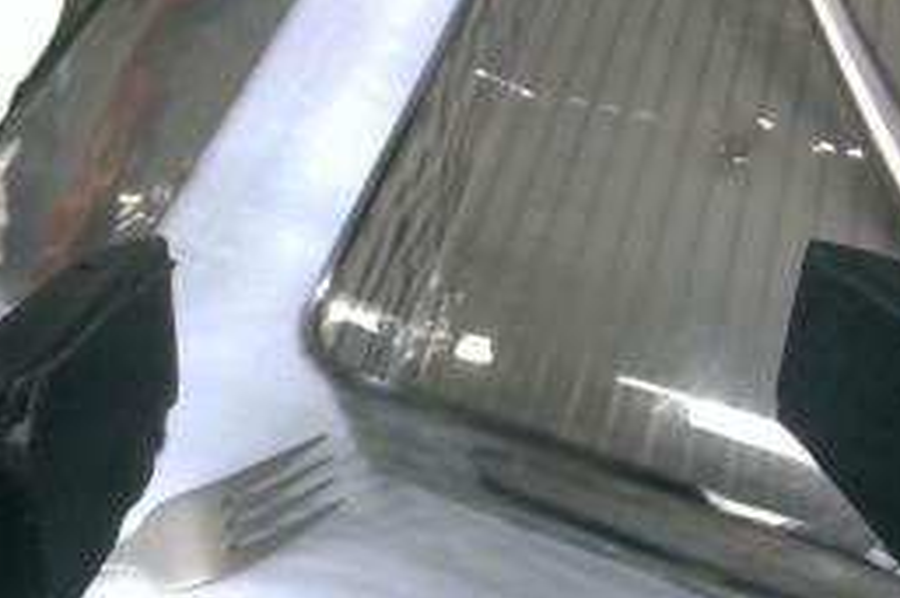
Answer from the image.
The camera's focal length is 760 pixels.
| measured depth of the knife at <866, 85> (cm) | 21 |
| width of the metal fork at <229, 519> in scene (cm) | 2 |
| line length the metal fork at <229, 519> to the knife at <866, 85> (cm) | 21 |
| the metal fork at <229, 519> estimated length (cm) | 6 |
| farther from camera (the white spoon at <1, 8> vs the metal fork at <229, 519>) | white spoon |
